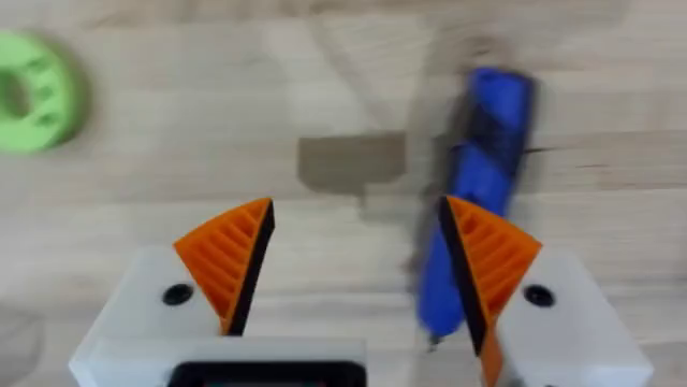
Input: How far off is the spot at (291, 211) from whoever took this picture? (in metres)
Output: 0.330
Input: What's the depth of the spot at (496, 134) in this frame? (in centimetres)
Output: 26.7
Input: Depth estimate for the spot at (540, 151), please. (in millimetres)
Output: 304
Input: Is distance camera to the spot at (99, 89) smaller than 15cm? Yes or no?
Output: No
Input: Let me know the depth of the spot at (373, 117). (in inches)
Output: 11.9
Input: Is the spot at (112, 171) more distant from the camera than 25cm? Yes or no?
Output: Yes
